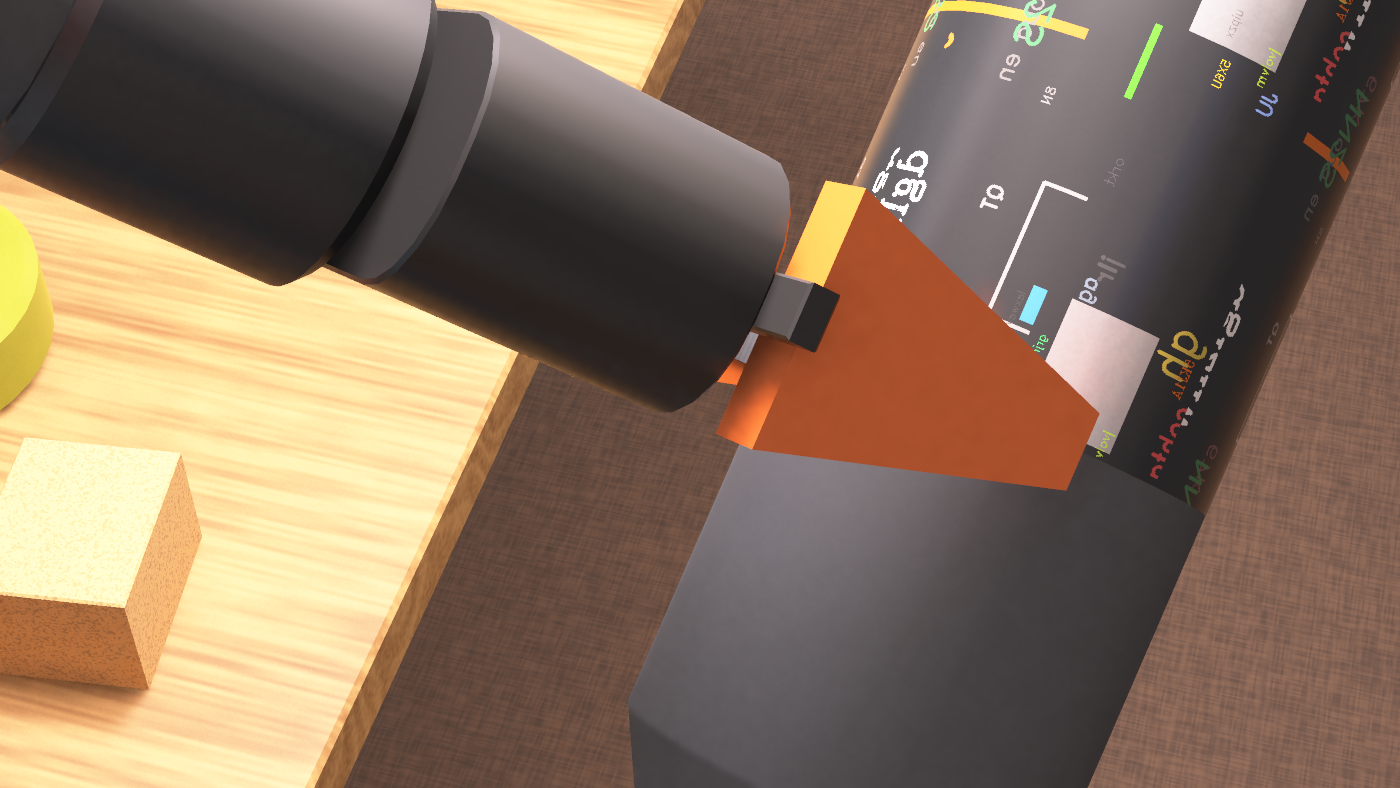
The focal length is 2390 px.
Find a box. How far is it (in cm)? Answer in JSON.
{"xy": [92, 560], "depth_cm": 73.7}
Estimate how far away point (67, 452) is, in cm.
76.7
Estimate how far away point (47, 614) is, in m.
0.734
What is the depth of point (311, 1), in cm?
37.0
